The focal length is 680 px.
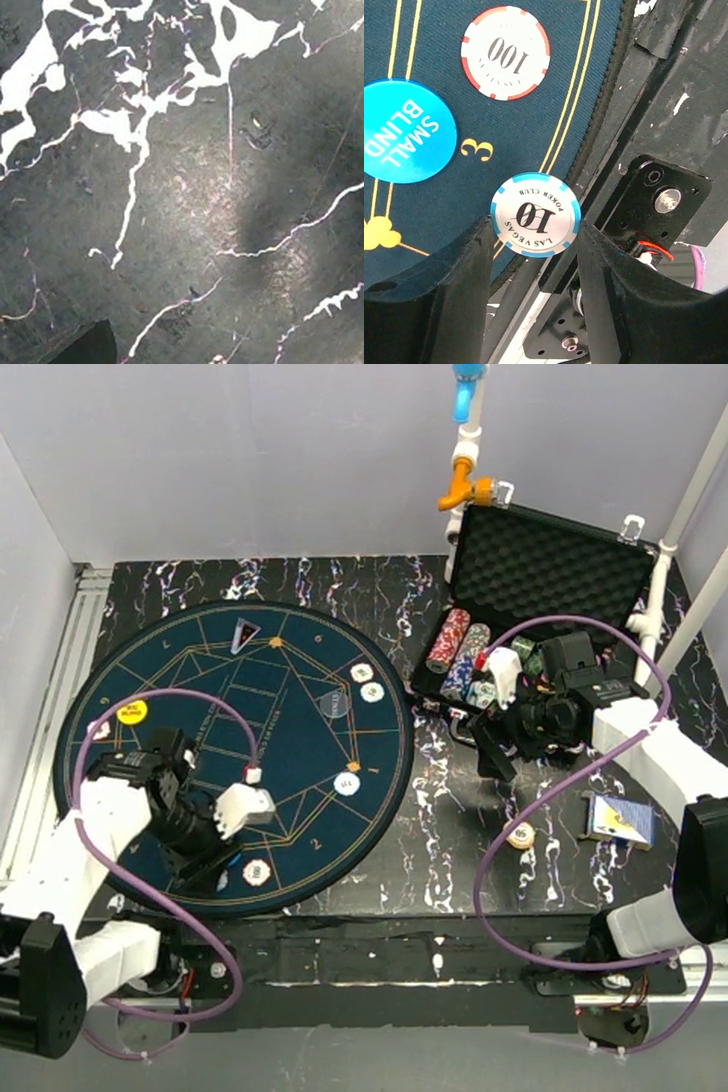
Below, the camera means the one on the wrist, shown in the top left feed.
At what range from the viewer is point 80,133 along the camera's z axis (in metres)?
0.232

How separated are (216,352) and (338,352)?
0.042 m

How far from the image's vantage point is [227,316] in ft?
0.741

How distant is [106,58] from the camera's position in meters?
0.226

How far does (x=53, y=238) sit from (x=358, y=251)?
0.340 feet

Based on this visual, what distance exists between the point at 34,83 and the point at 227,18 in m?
0.067

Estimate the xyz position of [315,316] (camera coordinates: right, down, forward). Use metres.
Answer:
(0.044, 0.044, 0.217)

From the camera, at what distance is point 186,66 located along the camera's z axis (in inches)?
8.61

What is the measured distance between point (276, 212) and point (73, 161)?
0.227ft

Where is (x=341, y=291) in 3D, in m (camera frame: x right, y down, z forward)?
(0.052, 0.036, 0.213)

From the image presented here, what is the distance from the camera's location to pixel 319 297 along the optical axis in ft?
0.708

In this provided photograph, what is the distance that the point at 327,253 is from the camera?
0.213 m

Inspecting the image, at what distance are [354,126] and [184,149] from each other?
5.5 cm

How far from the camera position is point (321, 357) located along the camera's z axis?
21.8cm

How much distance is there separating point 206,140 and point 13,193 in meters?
0.070

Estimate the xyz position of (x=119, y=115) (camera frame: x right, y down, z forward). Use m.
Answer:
(-0.019, -0.021, 0.227)

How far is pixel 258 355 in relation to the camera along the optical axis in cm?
22.4

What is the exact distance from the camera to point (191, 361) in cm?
23.2
